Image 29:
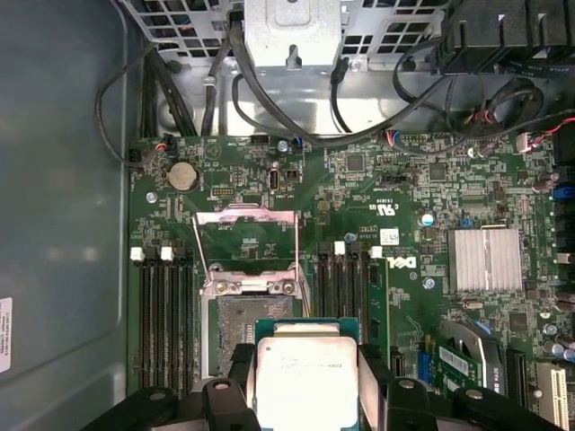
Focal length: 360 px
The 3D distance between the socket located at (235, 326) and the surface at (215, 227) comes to 7.0 cm.
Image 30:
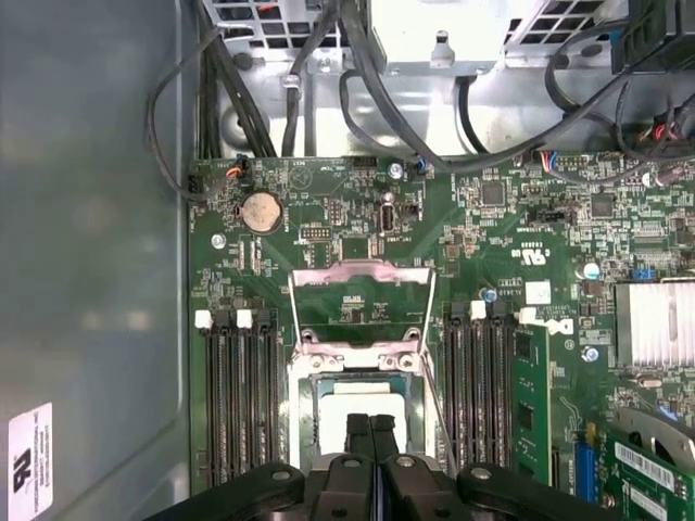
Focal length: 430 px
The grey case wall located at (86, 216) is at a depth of 14.1 cm.
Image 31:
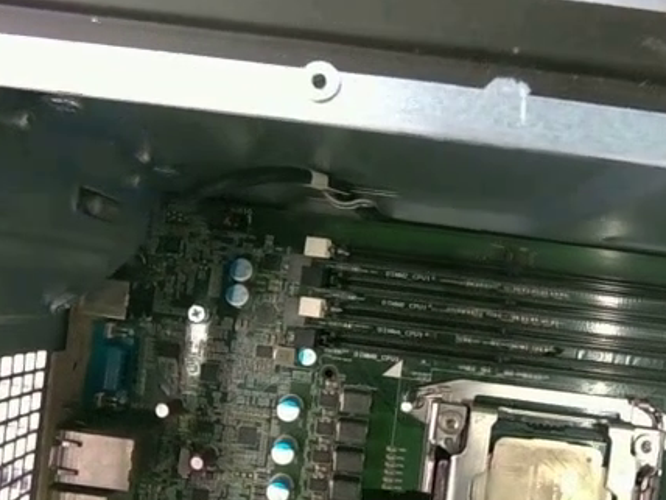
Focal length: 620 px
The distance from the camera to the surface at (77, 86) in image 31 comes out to 7.8 cm.
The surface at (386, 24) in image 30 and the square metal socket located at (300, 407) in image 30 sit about 17.8 cm from each other.
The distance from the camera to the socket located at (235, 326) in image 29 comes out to 24.5 cm.
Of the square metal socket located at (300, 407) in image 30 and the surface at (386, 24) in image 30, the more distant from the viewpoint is the square metal socket located at (300, 407) in image 30.
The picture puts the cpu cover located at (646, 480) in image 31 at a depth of 20.8 cm.
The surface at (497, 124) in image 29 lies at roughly 24.9 cm from the camera.
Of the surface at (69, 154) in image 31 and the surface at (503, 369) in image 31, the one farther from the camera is the surface at (503, 369) in image 31.
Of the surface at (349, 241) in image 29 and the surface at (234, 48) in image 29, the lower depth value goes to the surface at (234, 48) in image 29.
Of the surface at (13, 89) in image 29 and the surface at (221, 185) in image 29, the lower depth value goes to the surface at (13, 89) in image 29.
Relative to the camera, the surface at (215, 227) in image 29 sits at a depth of 25.2 cm.
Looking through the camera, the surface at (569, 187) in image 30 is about 22.8 cm away.
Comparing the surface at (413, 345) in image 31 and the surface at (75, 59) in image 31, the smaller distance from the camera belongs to the surface at (75, 59) in image 31.
